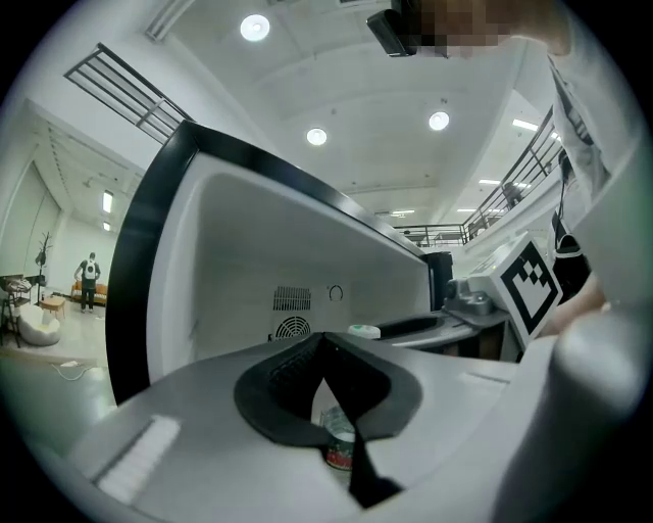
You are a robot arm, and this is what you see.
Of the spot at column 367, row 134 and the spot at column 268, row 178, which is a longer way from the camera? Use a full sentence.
As for the spot at column 367, row 134 and the spot at column 268, row 178, the farther away is the spot at column 367, row 134.

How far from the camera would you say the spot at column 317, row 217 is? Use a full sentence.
The camera sees the spot at column 317, row 217 at a depth of 0.13 meters.

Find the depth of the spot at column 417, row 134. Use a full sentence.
The spot at column 417, row 134 sits 3.64 meters from the camera.

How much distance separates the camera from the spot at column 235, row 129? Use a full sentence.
Measured from the camera, the spot at column 235, row 129 is 2.68 meters away.

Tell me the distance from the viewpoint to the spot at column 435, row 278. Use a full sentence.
From the viewpoint of this photo, the spot at column 435, row 278 is 0.29 meters away.

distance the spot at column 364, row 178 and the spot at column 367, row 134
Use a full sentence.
The actual distance between the spot at column 364, row 178 and the spot at column 367, row 134 is close to 1.97 meters.

